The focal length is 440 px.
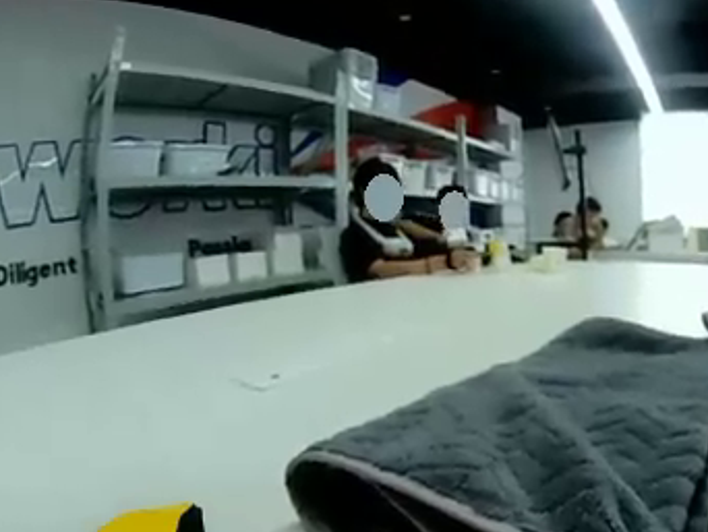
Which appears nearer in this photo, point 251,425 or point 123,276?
point 251,425

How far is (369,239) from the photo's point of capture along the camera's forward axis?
70.20 inches

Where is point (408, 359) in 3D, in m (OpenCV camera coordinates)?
(0.060, 0.104, 0.482)

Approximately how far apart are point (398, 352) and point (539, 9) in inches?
140.30

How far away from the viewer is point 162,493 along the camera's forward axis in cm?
22.6

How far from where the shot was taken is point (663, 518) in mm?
109

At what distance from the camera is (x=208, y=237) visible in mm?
2752

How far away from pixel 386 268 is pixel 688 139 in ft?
16.621

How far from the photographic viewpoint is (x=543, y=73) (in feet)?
13.960

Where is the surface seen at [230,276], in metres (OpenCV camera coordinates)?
(-0.716, 0.046, 2.476)

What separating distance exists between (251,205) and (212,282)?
2.542ft

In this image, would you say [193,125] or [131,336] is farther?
[193,125]

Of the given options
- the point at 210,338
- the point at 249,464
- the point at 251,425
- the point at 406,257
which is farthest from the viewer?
the point at 406,257

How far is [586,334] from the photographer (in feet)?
1.085

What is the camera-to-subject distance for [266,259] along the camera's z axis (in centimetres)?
265.1

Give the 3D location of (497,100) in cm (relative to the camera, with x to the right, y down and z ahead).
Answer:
(165.1, -206.9, 490.6)

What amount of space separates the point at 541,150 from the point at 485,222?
162.1cm

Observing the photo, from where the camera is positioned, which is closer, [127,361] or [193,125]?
[127,361]

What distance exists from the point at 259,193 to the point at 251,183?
575 millimetres

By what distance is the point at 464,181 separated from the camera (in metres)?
3.687

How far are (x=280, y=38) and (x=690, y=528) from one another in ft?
11.823

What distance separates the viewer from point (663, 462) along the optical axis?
0.140 m

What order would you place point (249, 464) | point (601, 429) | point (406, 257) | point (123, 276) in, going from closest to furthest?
point (601, 429) → point (249, 464) → point (406, 257) → point (123, 276)
